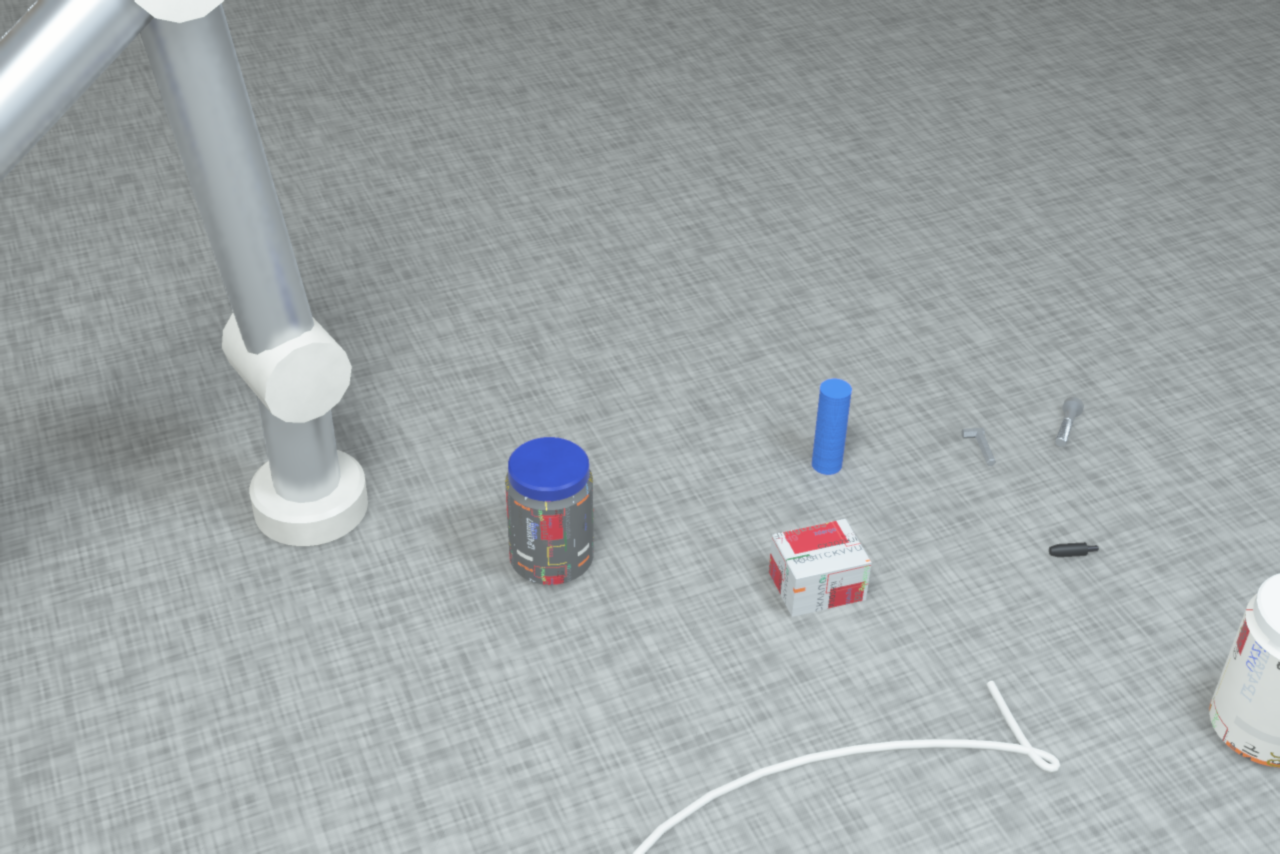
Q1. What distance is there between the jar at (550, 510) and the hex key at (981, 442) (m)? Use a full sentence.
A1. distance from the jar at (550, 510) to the hex key at (981, 442) is roughly 0.44 m

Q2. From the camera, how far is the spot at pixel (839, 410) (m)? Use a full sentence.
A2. The camera sees the spot at pixel (839, 410) at a depth of 1.38 m.

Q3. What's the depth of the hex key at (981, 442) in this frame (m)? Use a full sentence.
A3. In this image, the depth of the hex key at (981, 442) is roughly 1.45 m.

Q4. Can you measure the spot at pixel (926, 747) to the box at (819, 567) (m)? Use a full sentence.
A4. Between the spot at pixel (926, 747) and the box at (819, 567), the distance is 0.17 m.

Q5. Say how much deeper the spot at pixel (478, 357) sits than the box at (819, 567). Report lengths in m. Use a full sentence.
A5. The distance from the camera to the spot at pixel (478, 357) minus the distance to the box at (819, 567) comes out to 0.28 m.

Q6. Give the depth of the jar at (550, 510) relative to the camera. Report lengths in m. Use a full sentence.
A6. The z-distance from the camera to the jar at (550, 510) is 1.25 m.

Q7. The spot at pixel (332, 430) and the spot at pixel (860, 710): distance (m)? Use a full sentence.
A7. The direct distance between the spot at pixel (332, 430) and the spot at pixel (860, 710) works out to 0.49 m.

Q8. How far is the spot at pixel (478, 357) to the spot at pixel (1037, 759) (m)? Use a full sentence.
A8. Measured point to point, the spot at pixel (478, 357) and the spot at pixel (1037, 759) are 0.67 m apart.

